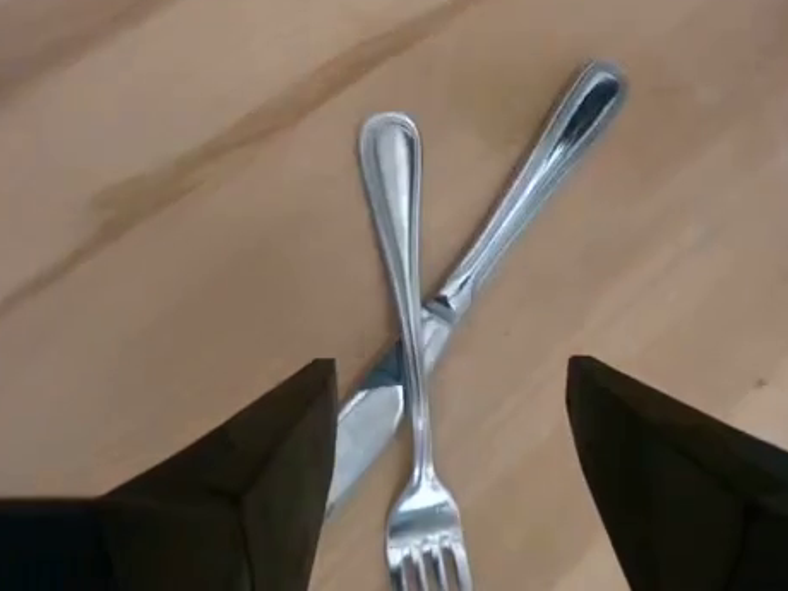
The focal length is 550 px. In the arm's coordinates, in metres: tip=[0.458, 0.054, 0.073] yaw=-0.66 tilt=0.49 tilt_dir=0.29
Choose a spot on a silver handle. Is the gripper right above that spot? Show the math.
Silver handle: at (588, 105)
Where the gripper would land: (361, 350)
Offset right in the picture: about 0.081 m
Offset up in the picture: about 0.086 m
Picture right, in the arm's axes = (cos(yaw), sin(yaw)) = (cos(-0.66), sin(-0.66)) = (0.790, -0.613)
Picture up, in the arm's axes = (-sin(yaw), cos(yaw)) = (0.613, 0.790)
Move = offset right * picture right + offset up * picture up = 0.081 * (0.790, -0.613) + 0.086 * (0.613, 0.790) = (0.117, 0.018) m
Target = tip + move = (0.458, 0.054) + (0.117, 0.018) = (0.575, 0.072) m
Distance to move = sqrt(0.117^2 + 0.018^2) = 0.118 m
Lined up (within 0.02 m)? 0.118 >= 0.02, so no
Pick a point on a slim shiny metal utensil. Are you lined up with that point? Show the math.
Slim shiny metal utensil: at (370, 413)
Where the gripper would land: (361, 350)
Offset right in the picture: about 0.004 m
Offset up in the picture: about -0.021 m
Picture right, in the arm's axes = (cos(yaw), sin(yaw)) = (cos(-0.66), sin(-0.66)) = (0.790, -0.613)
Picture up, in the arm's axes = (-sin(yaw), cos(yaw)) = (0.613, 0.790)
Move = offset right * picture right + offset up * picture up = 0.004 * (0.790, -0.613) + (-0.021) * (0.613, 0.790) = (-0.010, -0.019) m
Target = tip + move = (0.458, 0.054) + (-0.010, -0.019) = (0.448, 0.035) m
Distance to move = sqrt((-0.010)^2 + (-0.019)^2) = 0.021 m
Lined up (within 0.02 m)? 0.021 >= 0.02, so no
